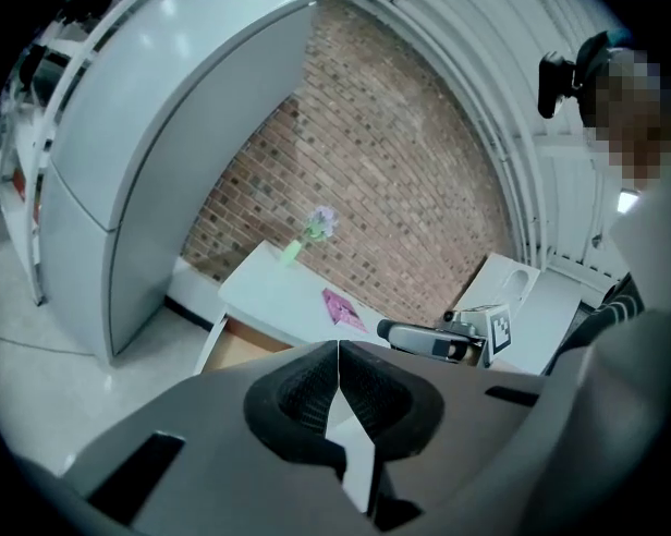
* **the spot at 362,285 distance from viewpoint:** 121.5 centimetres
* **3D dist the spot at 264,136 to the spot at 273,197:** 35.9 centimetres
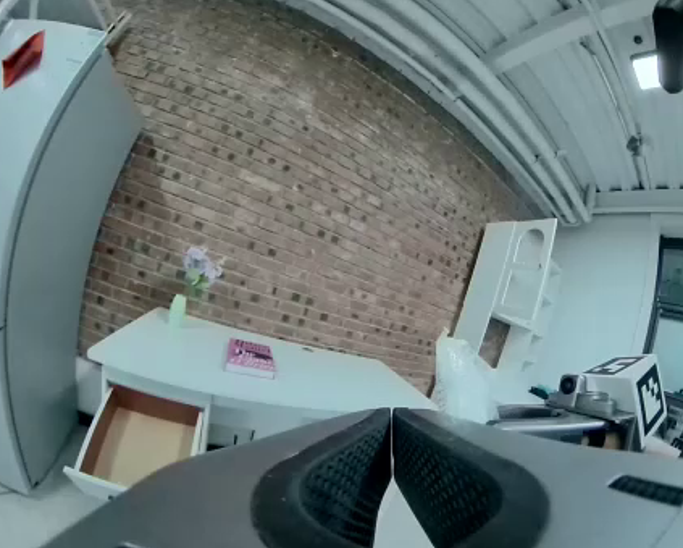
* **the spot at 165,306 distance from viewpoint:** 113.3 centimetres
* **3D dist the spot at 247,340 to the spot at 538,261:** 178.2 centimetres
